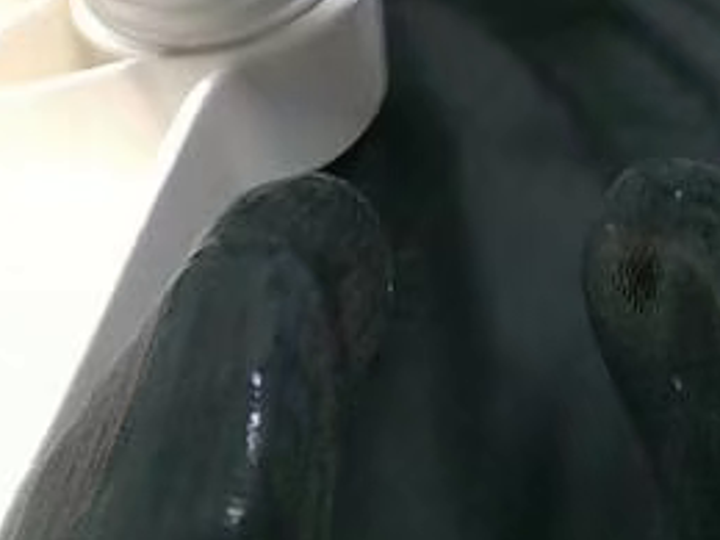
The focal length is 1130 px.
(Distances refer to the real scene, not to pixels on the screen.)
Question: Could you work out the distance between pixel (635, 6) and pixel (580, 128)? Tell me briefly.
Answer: Just about 3.5 cm.

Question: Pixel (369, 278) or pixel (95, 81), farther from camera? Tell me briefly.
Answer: That's pixel (95, 81).

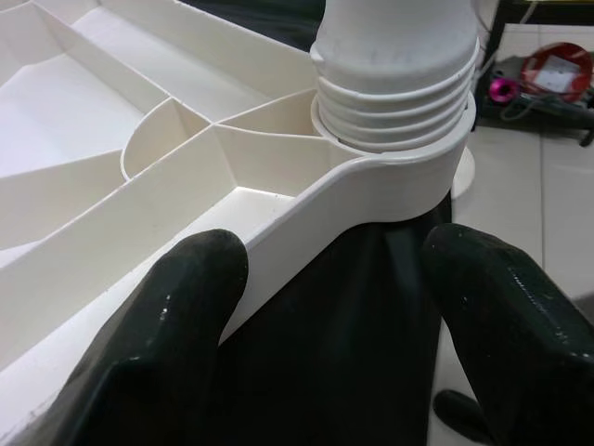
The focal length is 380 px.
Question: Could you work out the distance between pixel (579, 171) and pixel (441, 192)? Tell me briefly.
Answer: Just about 104.4 cm.

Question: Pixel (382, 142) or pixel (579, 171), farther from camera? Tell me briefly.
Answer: That's pixel (579, 171).

